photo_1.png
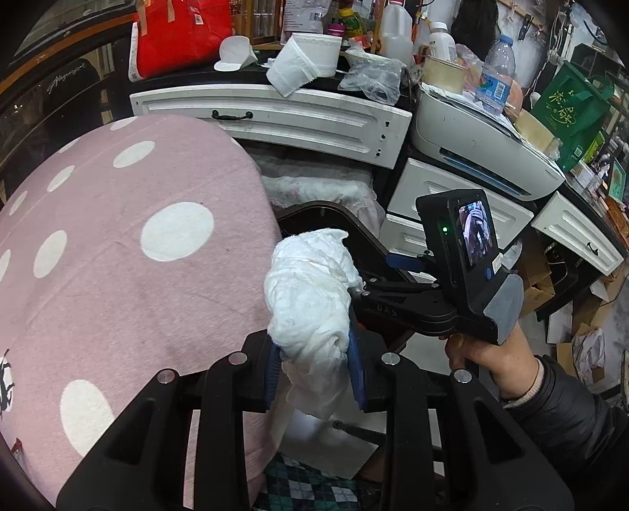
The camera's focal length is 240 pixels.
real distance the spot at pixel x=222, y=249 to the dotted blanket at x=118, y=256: 4 inches
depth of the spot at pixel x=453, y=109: 13 inches
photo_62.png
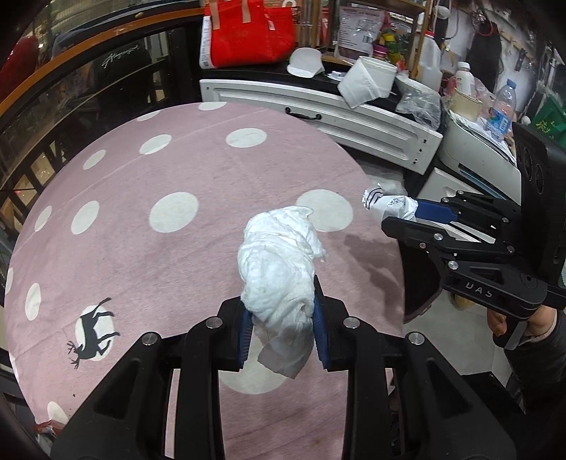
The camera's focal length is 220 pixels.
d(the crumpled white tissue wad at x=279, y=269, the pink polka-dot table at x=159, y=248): 7 inches
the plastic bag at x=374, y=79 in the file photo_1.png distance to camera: 13 inches
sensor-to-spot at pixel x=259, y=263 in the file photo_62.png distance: 4 inches
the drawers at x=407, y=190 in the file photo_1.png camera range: 21 inches
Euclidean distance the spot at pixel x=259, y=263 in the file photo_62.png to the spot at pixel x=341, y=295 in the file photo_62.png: 5 inches
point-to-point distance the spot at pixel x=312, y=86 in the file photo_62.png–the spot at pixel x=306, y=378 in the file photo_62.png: 24 inches
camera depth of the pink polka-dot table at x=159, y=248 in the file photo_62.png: 9 inches
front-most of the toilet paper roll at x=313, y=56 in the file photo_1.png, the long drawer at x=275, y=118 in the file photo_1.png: the toilet paper roll
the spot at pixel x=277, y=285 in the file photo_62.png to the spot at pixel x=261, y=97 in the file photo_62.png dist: 25 inches
